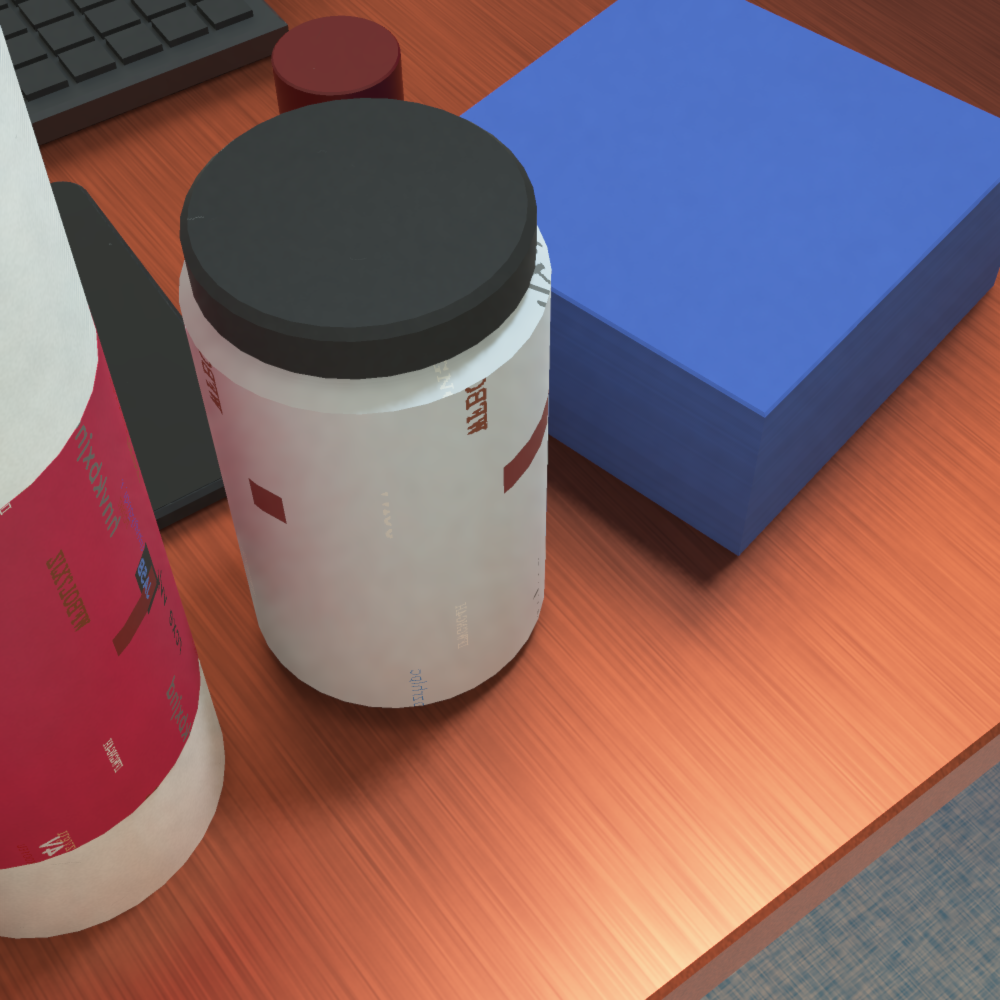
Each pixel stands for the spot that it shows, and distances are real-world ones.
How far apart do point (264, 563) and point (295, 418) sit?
6.9cm

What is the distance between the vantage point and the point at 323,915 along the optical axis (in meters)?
0.381

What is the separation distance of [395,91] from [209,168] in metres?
0.175

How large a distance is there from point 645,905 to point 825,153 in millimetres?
227

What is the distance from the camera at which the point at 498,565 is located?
37.8 centimetres

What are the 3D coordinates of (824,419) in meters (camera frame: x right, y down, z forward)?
(0.093, -0.023, 0.440)

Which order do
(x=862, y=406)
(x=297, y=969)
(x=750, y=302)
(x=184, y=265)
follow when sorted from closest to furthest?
(x=184, y=265)
(x=297, y=969)
(x=750, y=302)
(x=862, y=406)

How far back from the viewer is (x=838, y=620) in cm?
43.3

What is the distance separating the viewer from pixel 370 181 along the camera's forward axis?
330 millimetres

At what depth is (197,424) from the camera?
0.469 m

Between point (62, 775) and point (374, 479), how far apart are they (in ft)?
0.300

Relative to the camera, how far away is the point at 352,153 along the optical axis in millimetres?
335

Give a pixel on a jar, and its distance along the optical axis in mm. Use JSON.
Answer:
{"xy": [376, 390], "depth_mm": 315}

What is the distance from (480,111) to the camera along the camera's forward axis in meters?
0.474

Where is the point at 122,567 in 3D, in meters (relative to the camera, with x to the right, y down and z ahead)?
(-0.076, 0.014, 0.308)

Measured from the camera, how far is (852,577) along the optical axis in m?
0.442

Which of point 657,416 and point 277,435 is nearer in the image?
point 277,435

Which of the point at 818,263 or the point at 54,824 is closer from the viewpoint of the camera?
the point at 54,824
